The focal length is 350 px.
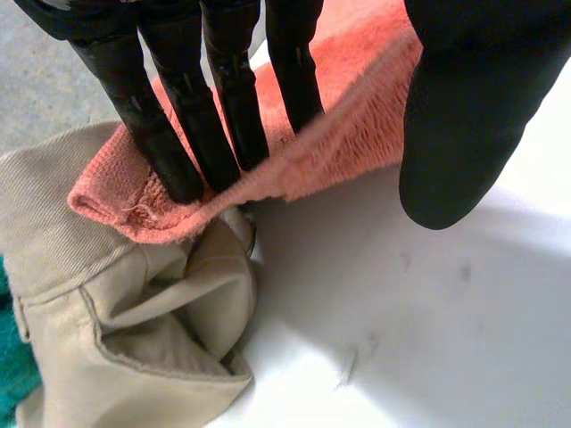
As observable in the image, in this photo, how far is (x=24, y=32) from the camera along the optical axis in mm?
511

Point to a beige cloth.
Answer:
(108,304)

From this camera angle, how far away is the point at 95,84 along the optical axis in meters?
0.561

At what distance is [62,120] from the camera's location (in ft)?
1.808

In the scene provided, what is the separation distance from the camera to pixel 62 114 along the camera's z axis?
549 millimetres

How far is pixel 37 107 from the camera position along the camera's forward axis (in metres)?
0.533

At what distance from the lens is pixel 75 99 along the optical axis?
0.554m
